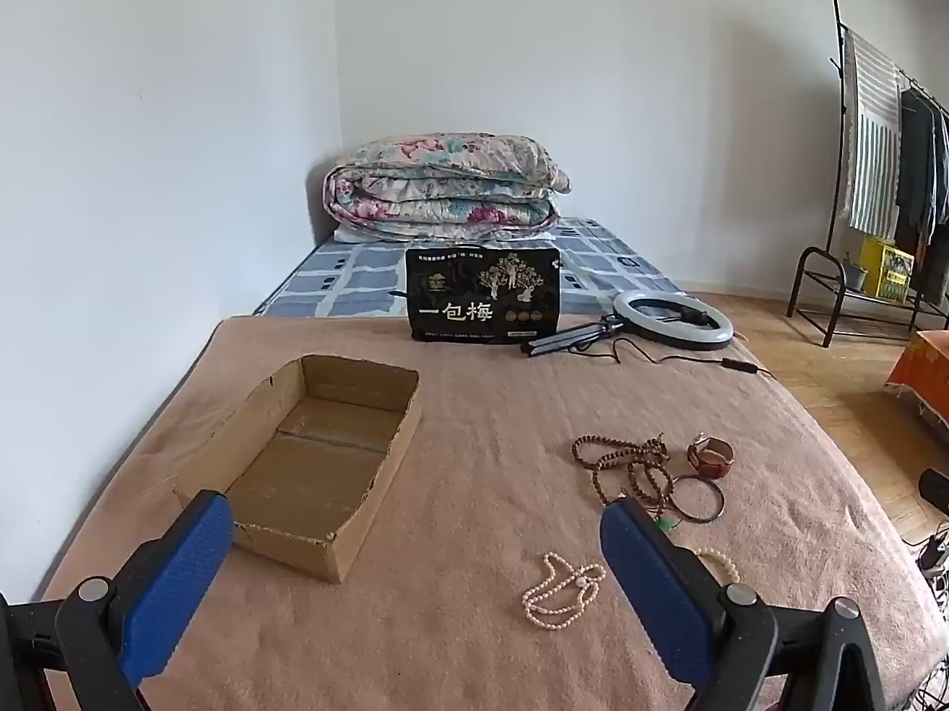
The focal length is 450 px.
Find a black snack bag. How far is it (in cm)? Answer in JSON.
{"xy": [483, 304], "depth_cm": 67.8}
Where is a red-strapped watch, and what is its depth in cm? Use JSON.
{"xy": [711, 457], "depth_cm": 42.3}
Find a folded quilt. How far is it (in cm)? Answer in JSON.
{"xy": [446, 188], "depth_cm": 126.2}
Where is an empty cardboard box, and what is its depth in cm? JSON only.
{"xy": [310, 463], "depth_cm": 46.7}
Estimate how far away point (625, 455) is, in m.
0.462
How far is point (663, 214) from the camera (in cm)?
166.8
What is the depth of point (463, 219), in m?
1.296
